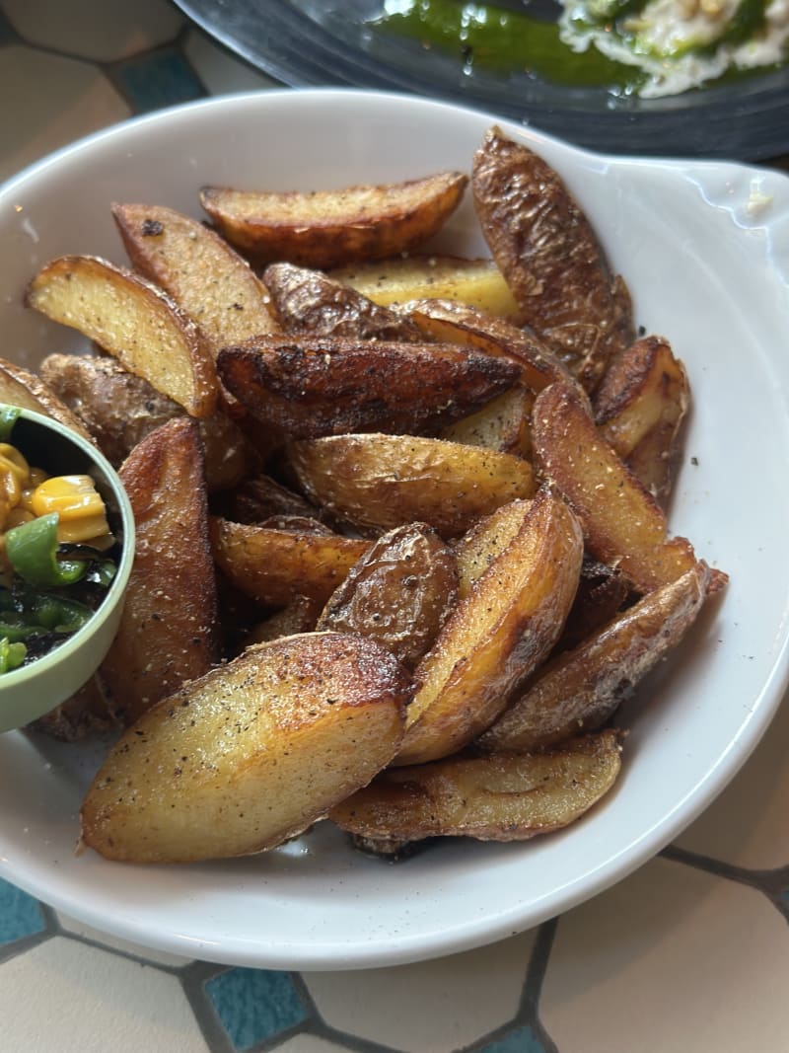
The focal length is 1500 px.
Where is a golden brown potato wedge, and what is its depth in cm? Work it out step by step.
Position in the image: (249, 753)
Endpoints: (84, 842), (403, 671)
Apparent size = √((403 - 84)² + (842 - 671)²) = 362 px
True size ≈ 7.7 cm
Depth = focal length · true size / apparent size = 1500 · 7.7 / 362 = 31.9 cm
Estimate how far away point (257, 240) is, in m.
0.39
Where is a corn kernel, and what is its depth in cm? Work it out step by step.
Position in the image: (67, 497)
Endpoints: (31, 497), (104, 501)
Apparent size = √((104 - 31)² + (501 - 497)²) = 73 px
True size ≈ 1.5 cm
Depth = focal length · true size / apparent size = 1500 · 1.5 / 73 = 30.8 cm
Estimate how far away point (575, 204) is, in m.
0.40
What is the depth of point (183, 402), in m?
0.35
